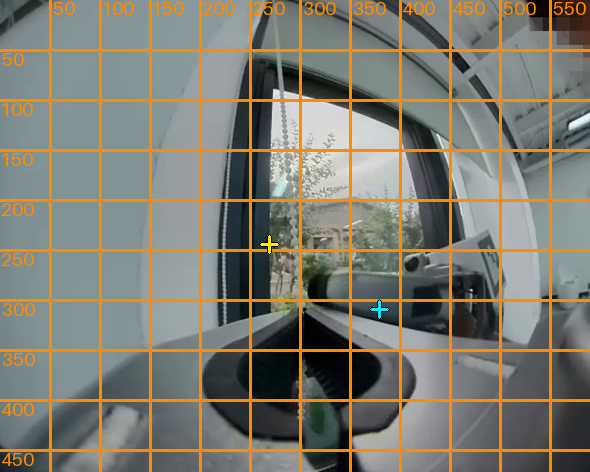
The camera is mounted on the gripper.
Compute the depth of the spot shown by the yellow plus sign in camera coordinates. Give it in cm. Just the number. 32.3
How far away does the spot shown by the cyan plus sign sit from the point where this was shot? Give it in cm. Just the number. 9.8
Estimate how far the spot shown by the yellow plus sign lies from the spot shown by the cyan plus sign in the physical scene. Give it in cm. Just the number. 24.8
